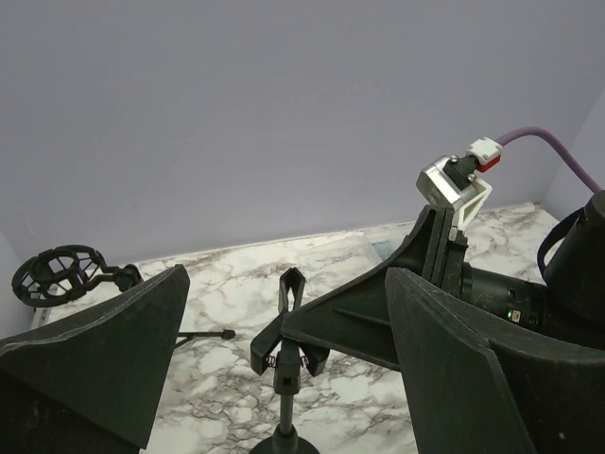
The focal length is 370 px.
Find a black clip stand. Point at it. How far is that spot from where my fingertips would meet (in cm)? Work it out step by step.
Where the fingertips would meet: pixel (289, 278), depth ≈ 14.9 cm
Black clip stand: pixel (259, 350), depth ≈ 23.7 cm
Forward = object depth - fingertip depth = 23.7 - 14.9 = 8.8 cm
Right of the fingertips ≈ -2.3 cm
Down from the fingertips ≈ 5.8 cm
Total distance = √(forward² + right² + down²) = √(8.8² + (-2.3)² + 5.8²) = 10.8 cm
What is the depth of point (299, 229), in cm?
80.2
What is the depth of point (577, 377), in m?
0.048
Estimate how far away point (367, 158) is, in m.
0.733
